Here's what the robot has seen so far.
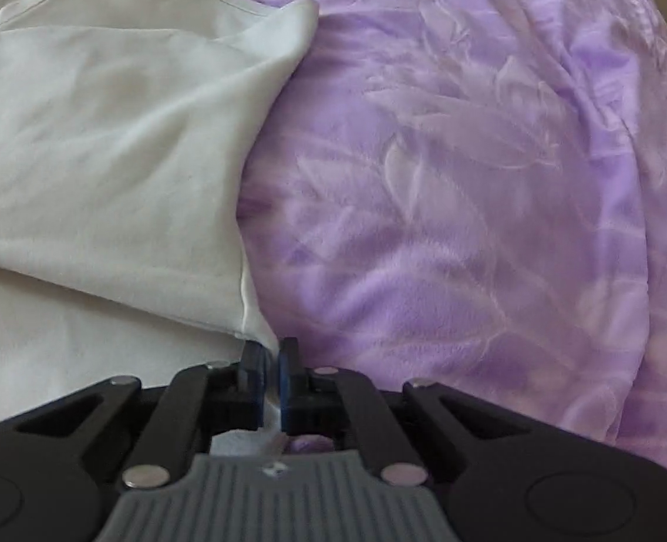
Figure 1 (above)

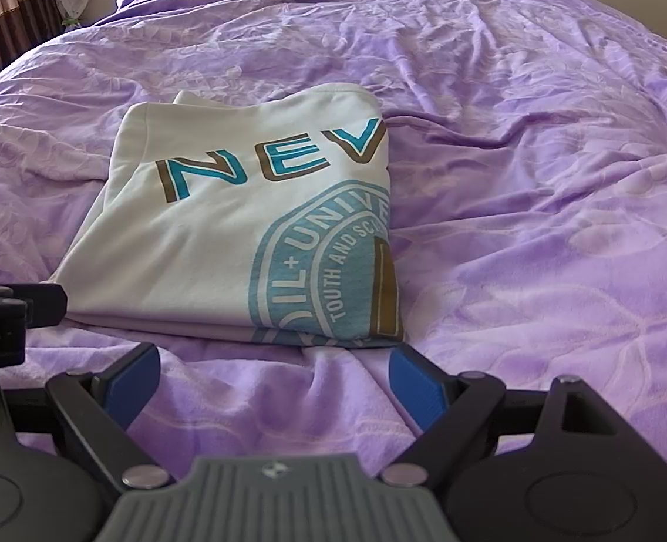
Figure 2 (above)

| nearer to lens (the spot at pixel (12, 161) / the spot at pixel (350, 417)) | spot at pixel (350, 417) |
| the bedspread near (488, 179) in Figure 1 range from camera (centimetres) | 20 |
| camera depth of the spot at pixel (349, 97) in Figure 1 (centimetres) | 19 |
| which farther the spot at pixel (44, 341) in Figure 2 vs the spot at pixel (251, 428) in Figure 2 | spot at pixel (44, 341) in Figure 2 |
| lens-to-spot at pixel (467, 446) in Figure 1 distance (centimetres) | 7 |
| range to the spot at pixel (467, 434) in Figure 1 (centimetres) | 7 |
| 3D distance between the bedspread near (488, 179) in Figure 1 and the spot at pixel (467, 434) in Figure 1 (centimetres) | 15 |
